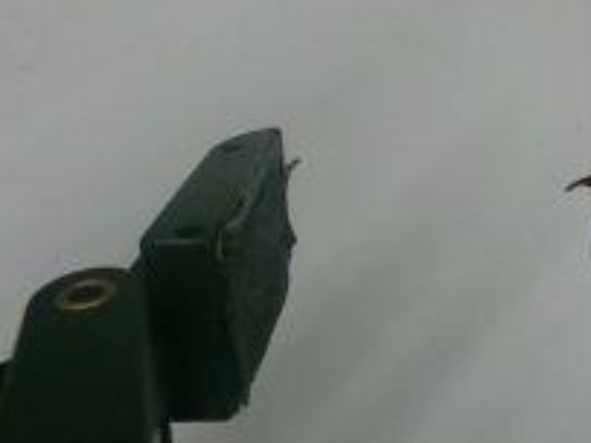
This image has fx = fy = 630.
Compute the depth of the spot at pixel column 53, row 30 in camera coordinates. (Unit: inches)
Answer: 8.2
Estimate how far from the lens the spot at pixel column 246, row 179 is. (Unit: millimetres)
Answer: 92
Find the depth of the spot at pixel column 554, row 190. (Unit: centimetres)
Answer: 18.6
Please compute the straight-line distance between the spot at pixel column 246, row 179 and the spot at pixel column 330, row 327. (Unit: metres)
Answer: 0.091
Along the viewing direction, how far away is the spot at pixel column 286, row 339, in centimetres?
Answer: 17.3
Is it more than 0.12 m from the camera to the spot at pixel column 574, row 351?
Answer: yep
